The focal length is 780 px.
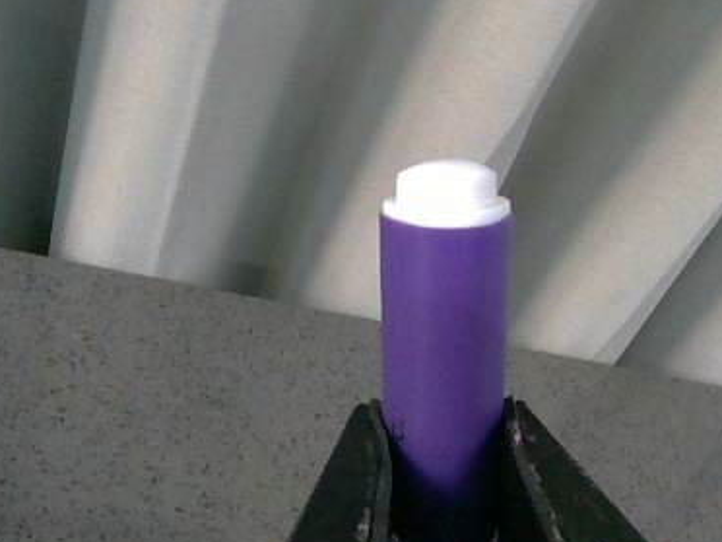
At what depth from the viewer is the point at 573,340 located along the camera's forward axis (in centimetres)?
46.2

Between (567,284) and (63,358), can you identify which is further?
(567,284)

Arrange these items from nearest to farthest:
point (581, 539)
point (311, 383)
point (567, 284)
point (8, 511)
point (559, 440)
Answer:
point (581, 539) < point (8, 511) < point (311, 383) < point (559, 440) < point (567, 284)

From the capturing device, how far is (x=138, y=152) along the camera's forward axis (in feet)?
1.124

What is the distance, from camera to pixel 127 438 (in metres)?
0.301

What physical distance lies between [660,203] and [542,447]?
34.6 cm

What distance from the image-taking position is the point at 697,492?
16.14 inches

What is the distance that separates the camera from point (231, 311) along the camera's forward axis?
387 millimetres

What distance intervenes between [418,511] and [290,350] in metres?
0.291

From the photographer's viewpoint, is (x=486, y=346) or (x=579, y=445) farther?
(x=579, y=445)

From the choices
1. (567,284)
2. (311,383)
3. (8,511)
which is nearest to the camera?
(8,511)

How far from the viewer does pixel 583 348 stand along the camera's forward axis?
466 mm

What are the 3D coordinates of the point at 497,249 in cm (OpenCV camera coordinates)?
(1.5, -0.2, 8.6)

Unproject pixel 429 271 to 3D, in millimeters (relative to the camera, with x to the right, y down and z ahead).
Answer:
(7, 0, 84)

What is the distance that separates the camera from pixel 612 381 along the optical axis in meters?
0.468

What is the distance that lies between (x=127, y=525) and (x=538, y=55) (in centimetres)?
24.4

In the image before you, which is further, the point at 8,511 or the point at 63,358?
the point at 63,358

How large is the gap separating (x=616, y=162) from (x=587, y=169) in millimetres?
16

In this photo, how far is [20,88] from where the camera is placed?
13.82 inches

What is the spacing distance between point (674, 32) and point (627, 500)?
230 millimetres

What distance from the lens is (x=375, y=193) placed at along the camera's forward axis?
38.5 cm

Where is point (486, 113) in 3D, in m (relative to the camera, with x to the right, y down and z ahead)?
(0.055, -0.069, 0.342)

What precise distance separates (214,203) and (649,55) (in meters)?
0.226
